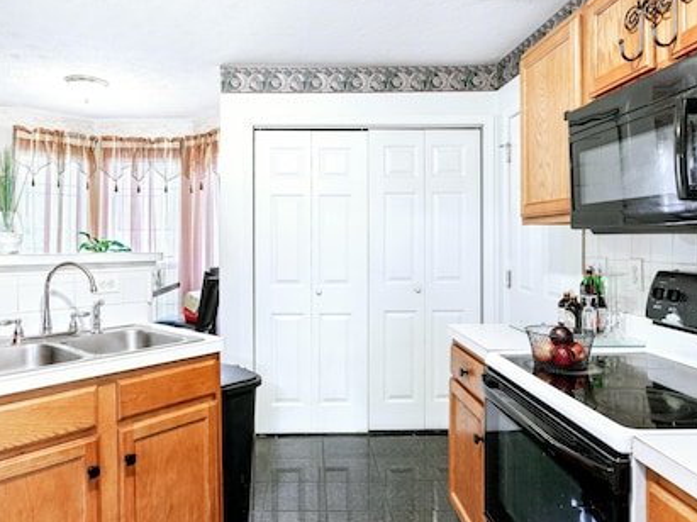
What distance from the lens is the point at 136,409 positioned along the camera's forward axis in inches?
70.3

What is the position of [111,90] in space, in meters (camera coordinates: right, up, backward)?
(-1.78, 1.27, -3.82)

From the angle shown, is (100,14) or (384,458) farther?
(384,458)

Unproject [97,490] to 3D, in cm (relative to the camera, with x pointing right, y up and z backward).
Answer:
(-80, -73, -168)

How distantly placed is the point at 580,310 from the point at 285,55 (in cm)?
213

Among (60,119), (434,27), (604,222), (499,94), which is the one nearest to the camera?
(604,222)

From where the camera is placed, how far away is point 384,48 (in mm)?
3054

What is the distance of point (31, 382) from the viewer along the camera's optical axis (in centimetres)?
151

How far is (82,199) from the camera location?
470 cm

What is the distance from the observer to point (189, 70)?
11.2 feet

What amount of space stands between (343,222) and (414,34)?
1.20m

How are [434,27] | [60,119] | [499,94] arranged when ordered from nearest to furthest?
1. [434,27]
2. [499,94]
3. [60,119]

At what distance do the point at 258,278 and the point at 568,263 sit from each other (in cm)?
181

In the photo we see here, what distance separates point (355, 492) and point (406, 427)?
88cm

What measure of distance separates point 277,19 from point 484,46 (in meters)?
1.24

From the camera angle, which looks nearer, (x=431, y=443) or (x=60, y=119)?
(x=431, y=443)

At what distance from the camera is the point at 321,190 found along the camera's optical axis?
135 inches

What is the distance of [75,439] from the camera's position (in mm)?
1626

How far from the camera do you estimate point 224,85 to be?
10.9ft

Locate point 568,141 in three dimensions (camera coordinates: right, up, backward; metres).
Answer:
(0.79, 0.43, -1.97)

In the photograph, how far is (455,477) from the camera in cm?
234

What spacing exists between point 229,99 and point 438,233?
1.59 m
